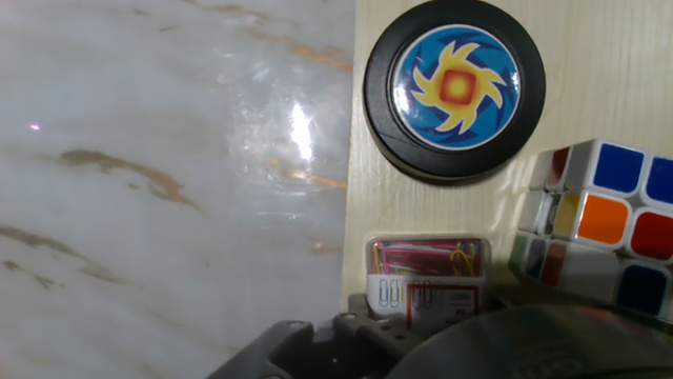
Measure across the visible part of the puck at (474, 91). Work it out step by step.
Real span ~ 7.3 cm
Opposite edges: (364, 91), (545, 91)
Span in the image = 545 - 364 = 181 px
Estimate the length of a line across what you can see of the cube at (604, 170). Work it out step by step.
Real span ~ 1.7 cm
Opposite edges: (602, 191), (609, 142)
Span in the image = sqrt((609 - 602)**2 + (191 - 142)**2) = 49 px
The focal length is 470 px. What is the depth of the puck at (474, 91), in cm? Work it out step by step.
Distance = focal length * real span / span in the image = 470 * 7.3 / 181 = 19.0 cm
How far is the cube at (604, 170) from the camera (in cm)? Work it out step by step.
Distance = focal length * real span / span in the image = 470 * 1.7 / 49 = 16.3 cm
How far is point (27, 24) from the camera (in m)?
0.359
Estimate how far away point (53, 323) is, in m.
0.355
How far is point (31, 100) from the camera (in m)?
0.358
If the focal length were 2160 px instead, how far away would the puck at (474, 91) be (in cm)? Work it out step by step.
Distance = focal length * real span / span in the image = 2160 * 7.3 / 181 = 87.1 cm
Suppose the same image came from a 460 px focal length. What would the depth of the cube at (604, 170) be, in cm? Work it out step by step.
Distance = focal length * real span / span in the image = 460 * 1.7 / 49 = 16.0 cm
